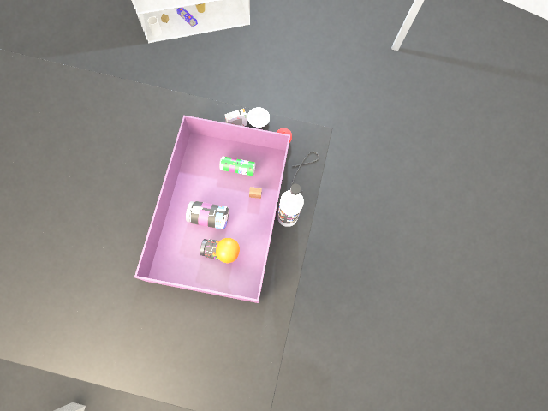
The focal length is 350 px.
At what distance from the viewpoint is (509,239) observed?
2238 millimetres

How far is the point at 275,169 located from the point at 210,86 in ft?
4.541

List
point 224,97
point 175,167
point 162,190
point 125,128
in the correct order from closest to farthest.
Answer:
point 162,190 → point 175,167 → point 125,128 → point 224,97

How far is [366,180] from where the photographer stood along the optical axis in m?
2.320

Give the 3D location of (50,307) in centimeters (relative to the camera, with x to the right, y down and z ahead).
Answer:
(-75.4, 34.5, 119.1)

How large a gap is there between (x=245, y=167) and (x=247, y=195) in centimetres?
10.7

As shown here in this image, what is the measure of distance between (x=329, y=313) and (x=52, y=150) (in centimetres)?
159.8

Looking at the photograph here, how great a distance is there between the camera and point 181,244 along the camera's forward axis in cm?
127.4

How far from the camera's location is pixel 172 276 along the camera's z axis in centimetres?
123.8

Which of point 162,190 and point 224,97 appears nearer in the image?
point 162,190

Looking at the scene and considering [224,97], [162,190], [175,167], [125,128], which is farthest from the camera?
[224,97]

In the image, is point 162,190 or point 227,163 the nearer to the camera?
point 162,190

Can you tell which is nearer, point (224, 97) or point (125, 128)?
point (125, 128)

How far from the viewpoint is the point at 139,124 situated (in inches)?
55.82

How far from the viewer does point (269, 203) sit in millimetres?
1336

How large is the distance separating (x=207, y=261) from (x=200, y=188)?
27.9 cm

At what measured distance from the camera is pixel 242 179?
4.467ft

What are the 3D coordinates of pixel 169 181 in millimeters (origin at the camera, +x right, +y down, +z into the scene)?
(-374, -88, 1271)

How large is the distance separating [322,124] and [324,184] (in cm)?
44.2

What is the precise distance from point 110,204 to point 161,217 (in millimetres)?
220

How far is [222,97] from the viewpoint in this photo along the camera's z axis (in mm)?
2466

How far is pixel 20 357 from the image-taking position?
3.743 ft

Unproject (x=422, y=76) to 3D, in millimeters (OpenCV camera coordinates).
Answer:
(1090, -945, 2595)
